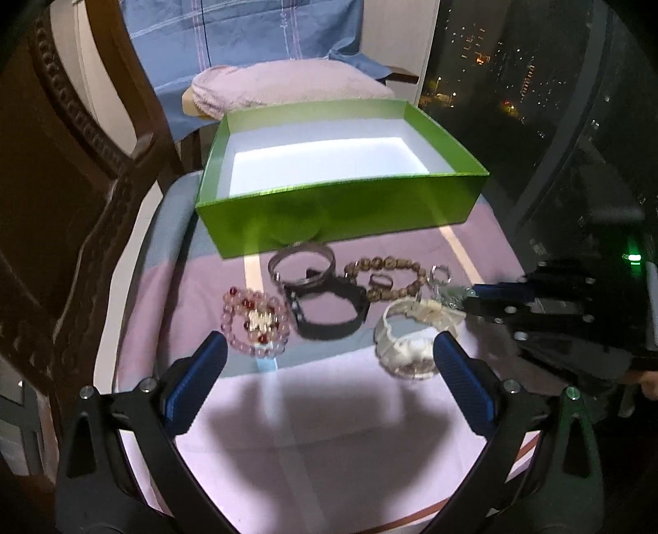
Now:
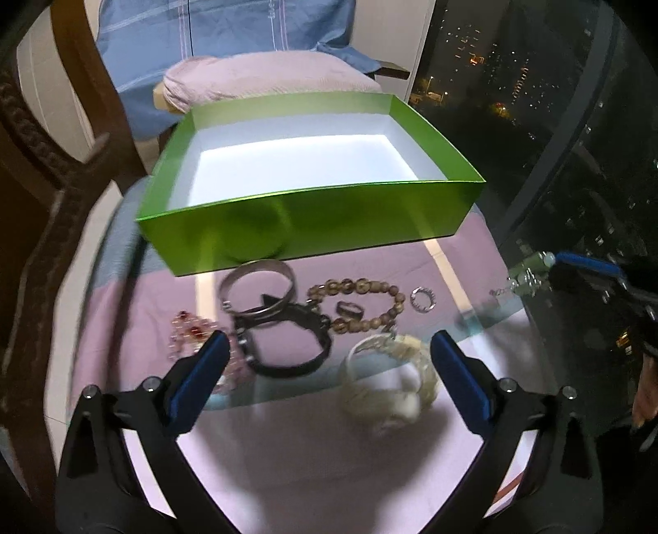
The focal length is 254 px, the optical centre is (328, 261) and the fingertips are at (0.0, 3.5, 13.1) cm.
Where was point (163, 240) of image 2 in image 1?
[216, 225]
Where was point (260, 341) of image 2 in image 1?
[307, 308]
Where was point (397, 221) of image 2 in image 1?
[415, 210]
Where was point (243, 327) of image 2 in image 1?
[294, 293]
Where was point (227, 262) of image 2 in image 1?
[271, 245]
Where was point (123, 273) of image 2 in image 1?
[172, 257]
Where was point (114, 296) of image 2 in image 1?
[166, 276]
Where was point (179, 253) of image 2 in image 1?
[229, 237]
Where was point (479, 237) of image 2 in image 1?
[487, 224]
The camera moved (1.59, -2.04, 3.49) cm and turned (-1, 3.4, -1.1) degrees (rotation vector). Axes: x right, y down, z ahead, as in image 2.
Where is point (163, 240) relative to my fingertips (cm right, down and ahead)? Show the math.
Match in image 1: (216, 225)
Lens distortion: too large to triangulate
Estimated depth ≈ 15.0 cm
Right of the camera ≈ -11.5 cm
Down from the camera ≈ -1.5 cm
From the fingertips = (right, down, depth) − fingertips = (-11.5, -1.5, 15.0) − (0.0, 3.5, 13.1) = (-11.5, -5.0, 1.9) cm
Would the fingertips close on that exact spot? no
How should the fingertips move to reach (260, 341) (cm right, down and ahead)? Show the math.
Match in image 1: (307, 308)
Lens distortion: too large to triangulate
Estimated depth ≈ 16.6 cm
Right of the camera ≈ -4.7 cm
Down from the camera ≈ 5.6 cm
From the fingertips = (right, down, depth) − fingertips = (-4.7, 5.6, 16.6) − (0.0, 3.5, 13.1) = (-4.7, 2.1, 3.5) cm
Would the fingertips close on that exact spot? no
